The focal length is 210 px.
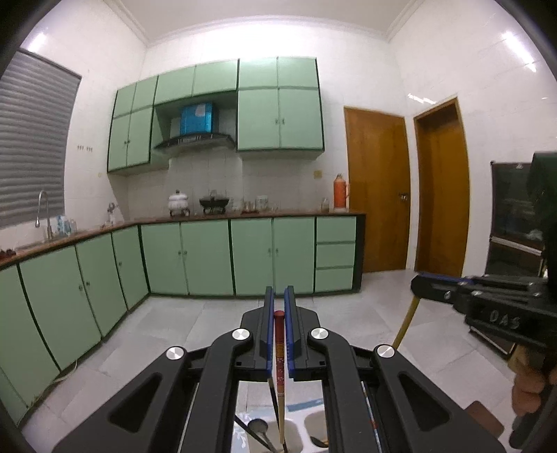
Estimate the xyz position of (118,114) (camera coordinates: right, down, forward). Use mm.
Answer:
(-1806, -1384, 1593)

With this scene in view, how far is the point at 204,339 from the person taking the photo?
129.3cm

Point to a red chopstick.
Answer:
[279,348]

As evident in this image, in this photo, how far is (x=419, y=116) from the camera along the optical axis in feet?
6.150

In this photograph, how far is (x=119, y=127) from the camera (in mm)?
1629

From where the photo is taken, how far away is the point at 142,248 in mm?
1788

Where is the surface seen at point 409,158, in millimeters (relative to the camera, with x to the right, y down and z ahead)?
(1688, -1005, 2229)

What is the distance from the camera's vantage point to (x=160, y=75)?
5.039 feet

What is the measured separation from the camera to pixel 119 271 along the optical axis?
4.629 ft

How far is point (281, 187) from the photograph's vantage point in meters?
2.256

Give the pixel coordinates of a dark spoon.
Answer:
(259, 427)

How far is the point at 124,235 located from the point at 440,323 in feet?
8.942

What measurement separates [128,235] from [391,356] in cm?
205.6

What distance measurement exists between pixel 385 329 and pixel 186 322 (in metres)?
1.522

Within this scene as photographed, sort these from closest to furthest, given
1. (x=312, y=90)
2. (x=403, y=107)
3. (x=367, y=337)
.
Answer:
(x=367, y=337) → (x=312, y=90) → (x=403, y=107)

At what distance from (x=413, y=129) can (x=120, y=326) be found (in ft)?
12.292

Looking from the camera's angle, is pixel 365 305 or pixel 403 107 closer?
pixel 365 305

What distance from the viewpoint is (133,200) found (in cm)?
220.8

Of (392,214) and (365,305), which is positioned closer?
(365,305)
